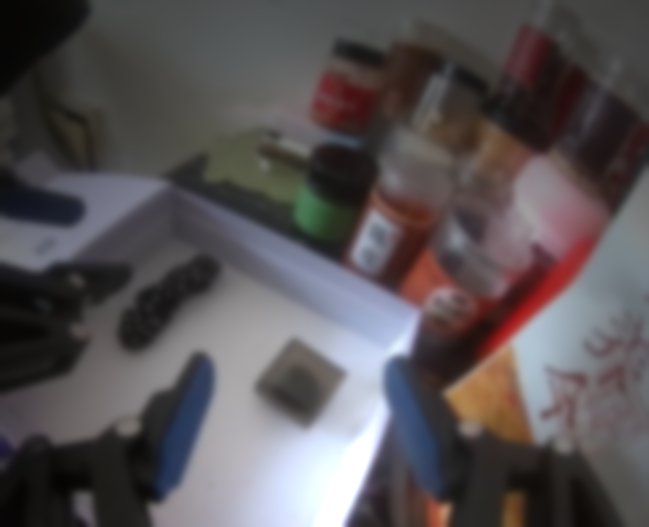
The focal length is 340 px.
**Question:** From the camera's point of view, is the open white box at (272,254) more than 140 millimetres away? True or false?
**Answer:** true

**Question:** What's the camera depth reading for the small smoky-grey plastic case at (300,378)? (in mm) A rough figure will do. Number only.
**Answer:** 207

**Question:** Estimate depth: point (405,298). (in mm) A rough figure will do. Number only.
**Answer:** 299

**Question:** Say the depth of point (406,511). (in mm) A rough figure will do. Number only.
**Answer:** 173

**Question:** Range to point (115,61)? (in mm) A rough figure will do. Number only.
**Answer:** 516

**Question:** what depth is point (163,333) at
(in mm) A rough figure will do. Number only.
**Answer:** 232

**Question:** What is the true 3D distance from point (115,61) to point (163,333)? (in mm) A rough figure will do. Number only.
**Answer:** 633

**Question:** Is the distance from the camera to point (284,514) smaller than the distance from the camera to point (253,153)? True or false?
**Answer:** true

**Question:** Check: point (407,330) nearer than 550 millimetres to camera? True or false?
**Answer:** true

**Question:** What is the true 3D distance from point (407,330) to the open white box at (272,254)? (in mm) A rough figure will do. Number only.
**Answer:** 119

